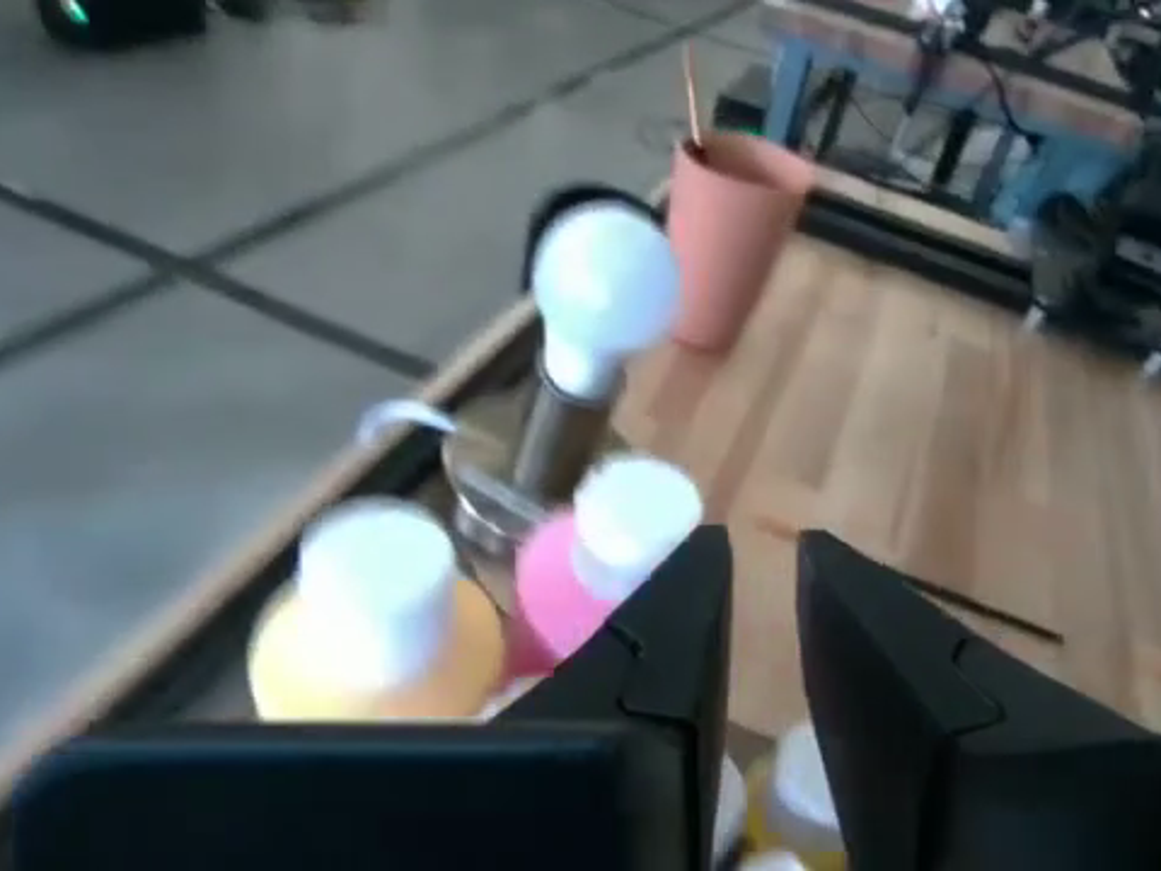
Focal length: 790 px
Consider the pink bottle at (601, 545). Is the yellow bottle at (376, 644) to its right or its left in the image?
Left.
Across the image, toward the white cap at (376, 555), which way does the pink bottle at (601, 545) need to go? Left or right?
Left.
If the fingers spread to 1.6 cm, is the white cap at (376, 555) narrow enough for them? (yes/no)
No.
